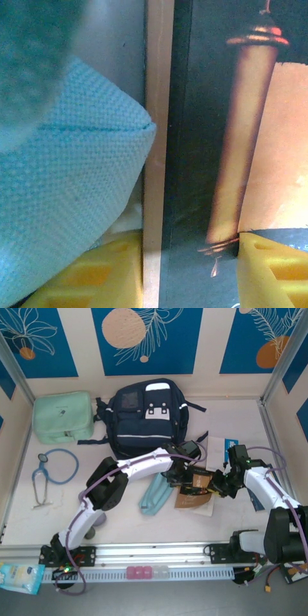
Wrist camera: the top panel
For the fingers to point straight at the pencil case seen at <52, 193>, how much horizontal and vertical travel is needed? A rough figure will do. Write numbers in words.

Left twenty-five millimetres and up forty-seven millimetres

